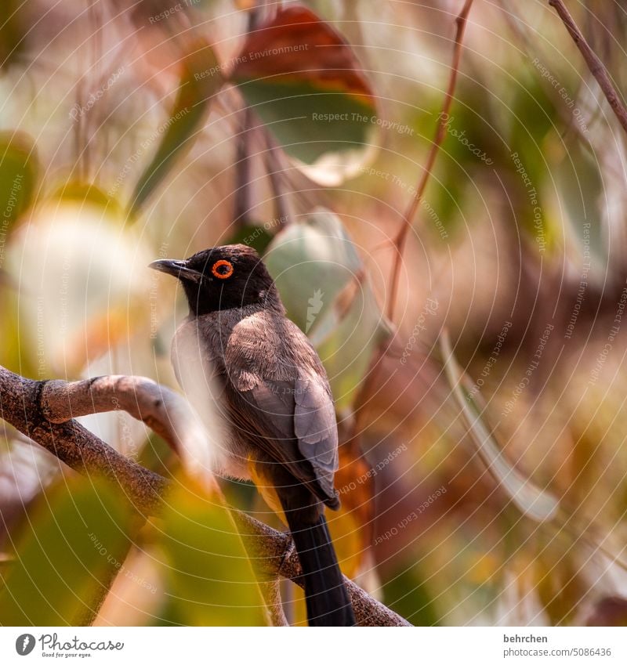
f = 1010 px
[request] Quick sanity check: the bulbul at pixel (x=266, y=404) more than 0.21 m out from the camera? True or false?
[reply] True
